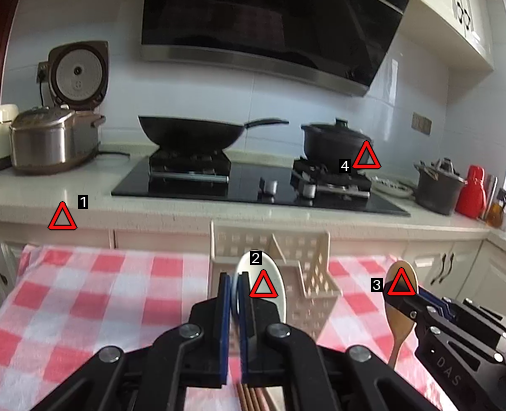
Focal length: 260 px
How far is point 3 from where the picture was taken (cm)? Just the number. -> 17.6
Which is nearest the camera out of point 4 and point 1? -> point 1
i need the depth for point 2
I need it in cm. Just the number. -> 15.3
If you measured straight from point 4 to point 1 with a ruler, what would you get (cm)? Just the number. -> 80.4
